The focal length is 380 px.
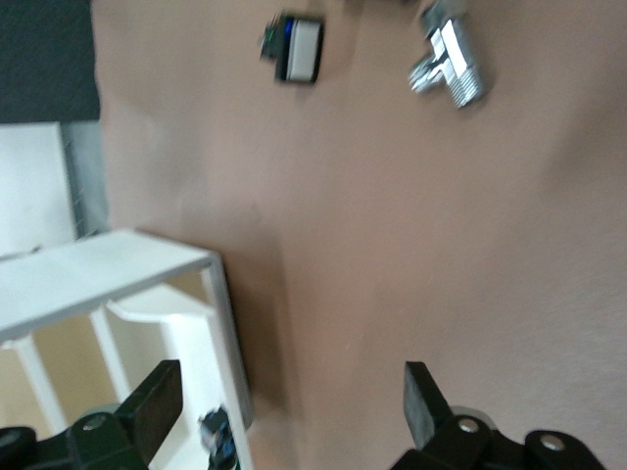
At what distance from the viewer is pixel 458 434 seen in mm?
101

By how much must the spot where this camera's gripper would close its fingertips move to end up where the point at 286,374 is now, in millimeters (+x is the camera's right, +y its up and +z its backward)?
(-27, -105, -305)

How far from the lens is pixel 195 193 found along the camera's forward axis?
0.520 meters

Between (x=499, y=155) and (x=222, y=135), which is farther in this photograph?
(x=222, y=135)

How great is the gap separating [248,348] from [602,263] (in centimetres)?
43.0

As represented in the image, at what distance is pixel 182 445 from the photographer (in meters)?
0.510

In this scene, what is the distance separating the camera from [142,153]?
61.7 centimetres

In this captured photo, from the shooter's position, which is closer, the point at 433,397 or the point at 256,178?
the point at 433,397

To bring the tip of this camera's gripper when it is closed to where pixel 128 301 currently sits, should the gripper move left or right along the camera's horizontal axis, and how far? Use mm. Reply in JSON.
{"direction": "left", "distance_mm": 193}

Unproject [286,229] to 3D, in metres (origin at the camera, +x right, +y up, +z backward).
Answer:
(-0.031, 0.010, -0.395)

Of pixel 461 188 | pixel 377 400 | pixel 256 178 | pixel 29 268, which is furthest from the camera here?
pixel 29 268

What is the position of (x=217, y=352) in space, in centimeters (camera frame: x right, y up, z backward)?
(-9.5, -10.9, -36.5)

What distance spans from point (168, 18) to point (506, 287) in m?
0.477

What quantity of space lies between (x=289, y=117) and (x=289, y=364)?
0.934 feet

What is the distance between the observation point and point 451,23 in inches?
8.22

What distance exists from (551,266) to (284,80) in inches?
9.05

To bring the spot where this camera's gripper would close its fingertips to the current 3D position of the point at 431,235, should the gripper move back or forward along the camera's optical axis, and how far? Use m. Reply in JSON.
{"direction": "forward", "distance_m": 0.109}

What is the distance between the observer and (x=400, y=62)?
0.257 metres

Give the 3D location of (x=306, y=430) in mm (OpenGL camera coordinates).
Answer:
(-13, -238, -469)

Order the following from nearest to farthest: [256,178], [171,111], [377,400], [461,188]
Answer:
[461,188], [377,400], [256,178], [171,111]

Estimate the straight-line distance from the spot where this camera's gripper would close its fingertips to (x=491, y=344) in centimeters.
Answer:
16.3

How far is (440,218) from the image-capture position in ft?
0.871

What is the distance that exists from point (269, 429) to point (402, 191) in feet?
1.396

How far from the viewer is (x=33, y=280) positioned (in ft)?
1.604

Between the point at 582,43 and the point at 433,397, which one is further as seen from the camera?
the point at 582,43

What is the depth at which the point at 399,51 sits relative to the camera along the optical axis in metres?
0.256

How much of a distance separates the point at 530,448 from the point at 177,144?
526mm
